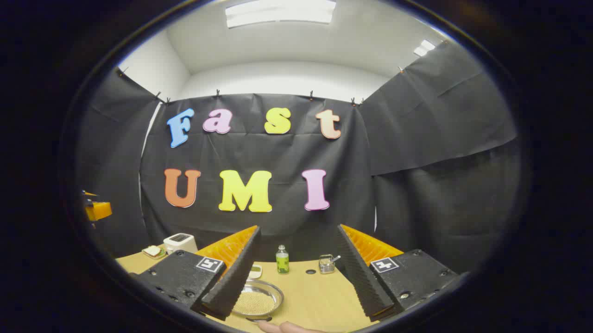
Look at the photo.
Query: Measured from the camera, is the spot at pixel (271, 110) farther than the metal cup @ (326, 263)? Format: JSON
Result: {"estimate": true}
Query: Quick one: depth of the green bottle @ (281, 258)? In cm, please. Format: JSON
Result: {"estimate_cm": 58}
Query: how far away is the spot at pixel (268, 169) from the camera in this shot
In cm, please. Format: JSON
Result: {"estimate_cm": 101}
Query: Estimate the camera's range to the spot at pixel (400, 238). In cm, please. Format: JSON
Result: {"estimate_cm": 67}
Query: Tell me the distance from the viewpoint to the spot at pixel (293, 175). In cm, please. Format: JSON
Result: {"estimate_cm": 101}
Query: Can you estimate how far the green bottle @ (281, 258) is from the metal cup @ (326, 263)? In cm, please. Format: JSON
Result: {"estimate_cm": 22}
